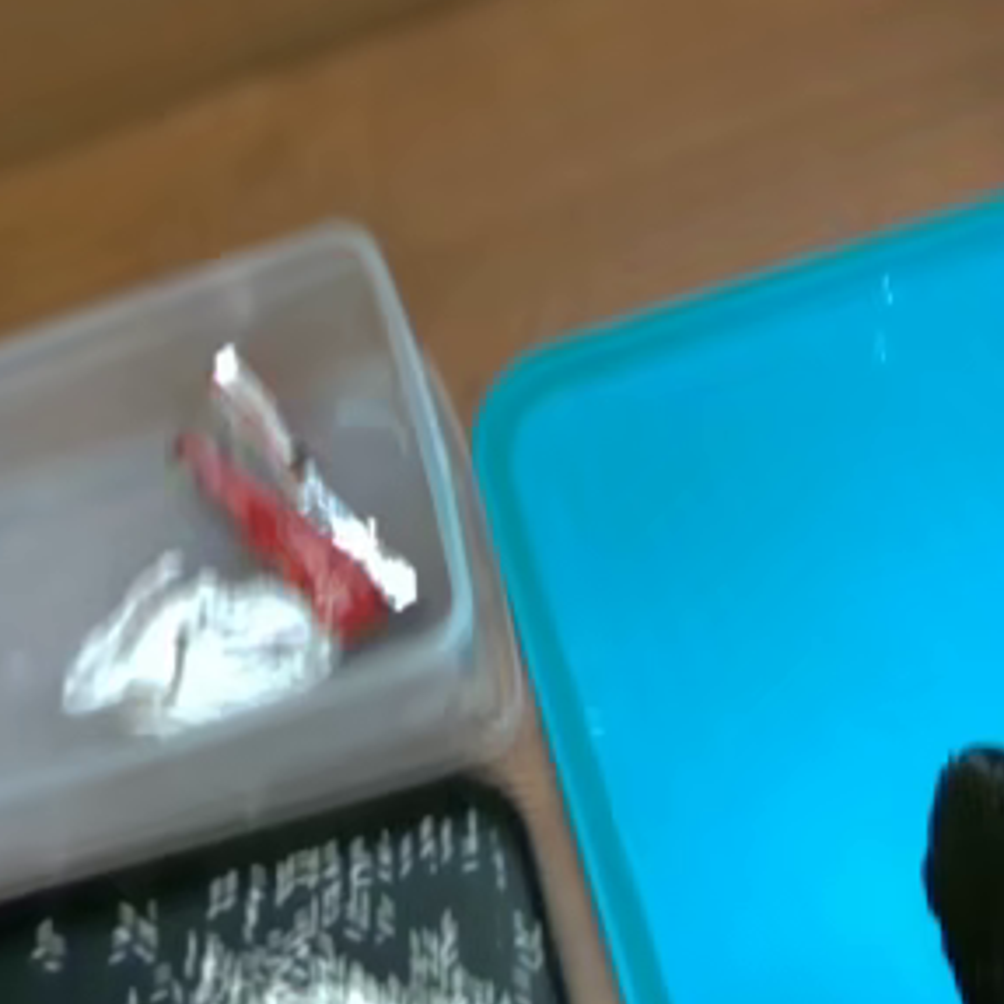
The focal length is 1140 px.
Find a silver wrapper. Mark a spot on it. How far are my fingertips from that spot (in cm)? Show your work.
Where the fingertips would meet: pixel (379, 791), depth ≈ 9.5 cm
Silver wrapper: pixel (243, 404), depth ≈ 47.6 cm
Ahead = object depth - fingertip depth = 47.6 - 9.5 = 38.1 cm
Right of the fingertips ≈ -6.1 cm
Down from the fingertips ≈ -2.7 cm
Distance = √(ahead² + right² + down²) = √(38.1² + (-6.1)² + (-2.7)²) = 38.7 cm
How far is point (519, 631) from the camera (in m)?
0.442
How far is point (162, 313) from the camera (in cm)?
46.2
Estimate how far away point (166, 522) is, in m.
0.522
